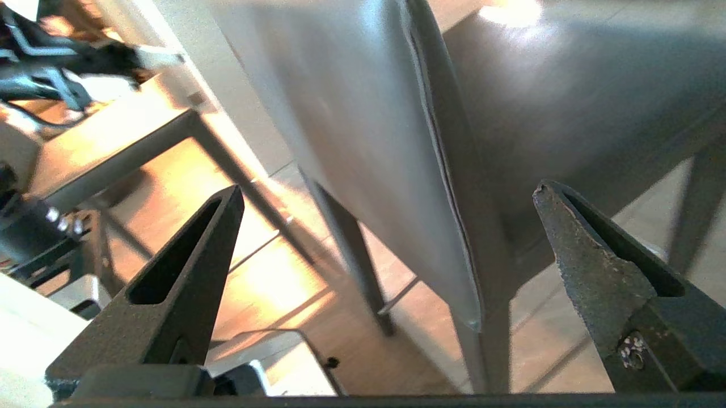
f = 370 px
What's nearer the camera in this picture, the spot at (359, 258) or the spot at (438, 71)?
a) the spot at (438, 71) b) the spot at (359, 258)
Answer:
a
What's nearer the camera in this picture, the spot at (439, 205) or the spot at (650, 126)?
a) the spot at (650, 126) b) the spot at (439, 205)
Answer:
b
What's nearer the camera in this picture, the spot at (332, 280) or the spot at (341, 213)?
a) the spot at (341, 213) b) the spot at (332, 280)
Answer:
a
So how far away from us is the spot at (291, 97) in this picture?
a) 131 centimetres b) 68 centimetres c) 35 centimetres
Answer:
c
